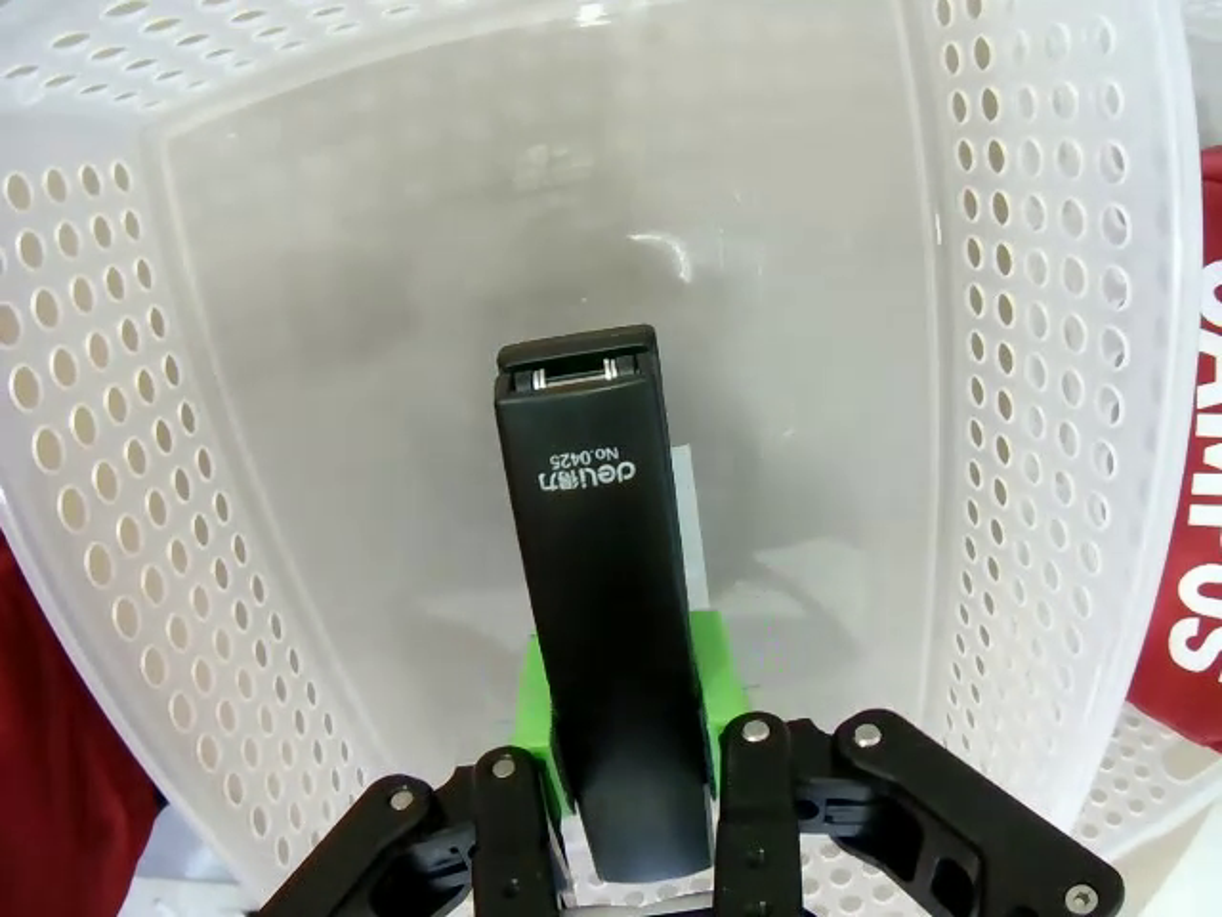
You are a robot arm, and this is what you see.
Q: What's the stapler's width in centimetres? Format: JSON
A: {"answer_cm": 2.7}
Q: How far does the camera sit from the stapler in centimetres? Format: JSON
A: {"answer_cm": 11.4}
